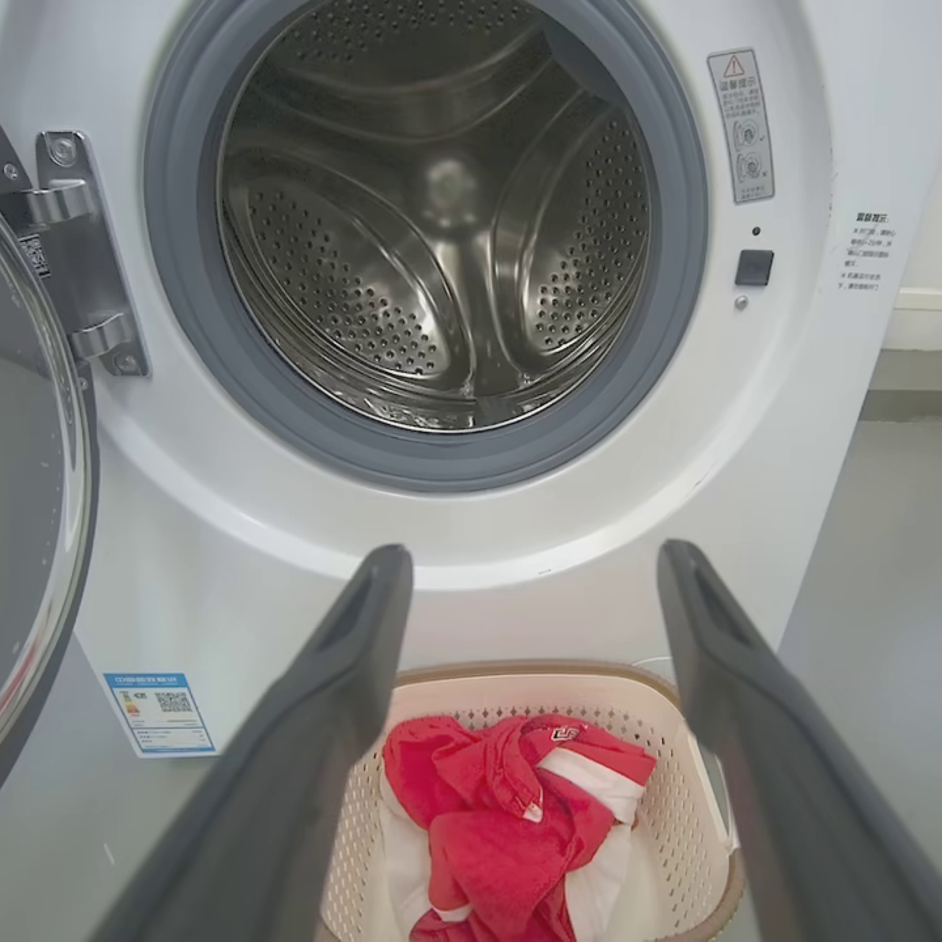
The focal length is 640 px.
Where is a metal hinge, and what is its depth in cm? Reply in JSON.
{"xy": [58, 220], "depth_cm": 34.0}
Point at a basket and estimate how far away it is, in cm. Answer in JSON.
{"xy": [680, 894], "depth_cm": 49.8}
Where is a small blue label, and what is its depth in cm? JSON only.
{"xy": [157, 704], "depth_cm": 56.3}
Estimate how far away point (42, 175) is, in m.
0.35
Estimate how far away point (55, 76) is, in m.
0.33
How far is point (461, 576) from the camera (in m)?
0.52
